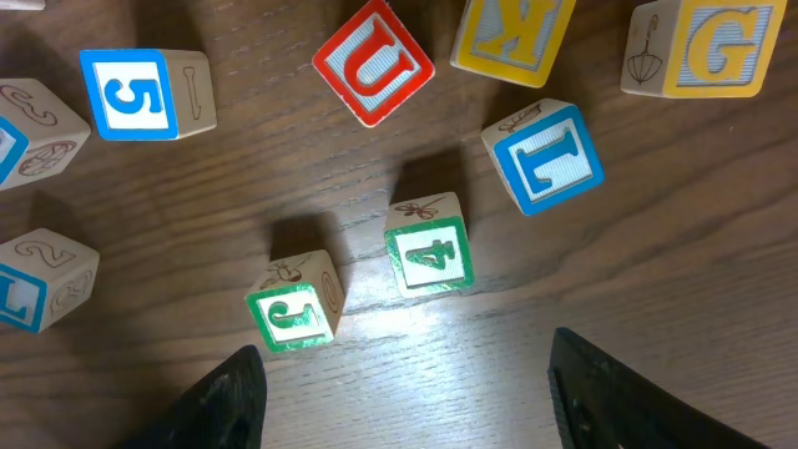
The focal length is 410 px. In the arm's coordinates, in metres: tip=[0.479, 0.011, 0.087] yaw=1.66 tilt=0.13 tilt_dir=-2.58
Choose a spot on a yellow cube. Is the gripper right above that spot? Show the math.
Yellow cube: at (511, 33)
Going straight down, the gripper lands at: (405, 261)
Error right in the picture ≈ 0.032 m
Error up in the picture ≈ 0.079 m
Picture right, in the arm's axes = (cos(yaw), sin(yaw)) = (cos(1.66), sin(1.66)) = (-0.089, 0.996)
Picture up, in the arm's axes = (-sin(yaw), cos(yaw)) = (-0.996, -0.089)
Move = error right × picture right + error up × picture up = 0.032 × (-0.089, 0.996) + 0.079 × (-0.996, -0.089) = (-0.082, 0.025) m
New position = tip + move = (0.479, 0.011) + (-0.082, 0.025) = (0.397, 0.036) m
Length of the move = √((-0.082)² + 0.025²) = 0.086 m
Lined up (within 0.02 m)? 0.086 ≥ 0.02, so no
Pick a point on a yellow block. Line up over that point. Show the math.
Yellow block: at (727, 30)
Going straight down, the gripper lands at: (405, 261)
Error right in the picture ≈ 0.098 m
Error up in the picture ≈ 0.081 m
Picture right, in the arm's axes = (cos(yaw), sin(yaw)) = (cos(1.66), sin(1.66)) = (-0.089, 0.996)
Picture up, in the arm's axes = (-sin(yaw), cos(yaw)) = (-0.996, -0.089)
Move = error right × picture right + error up × picture up = 0.098 × (-0.089, 0.996) + 0.081 × (-0.996, -0.089) = (-0.089, 0.090) m
New position = tip + move = (0.479, 0.011) + (-0.089, 0.090) = (0.390, 0.101) m
Length of the move = √((-0.089)² + 0.090²) = 0.127 m
Already lined up (within 0.02 m)? 0.127 ≥ 0.02, so no
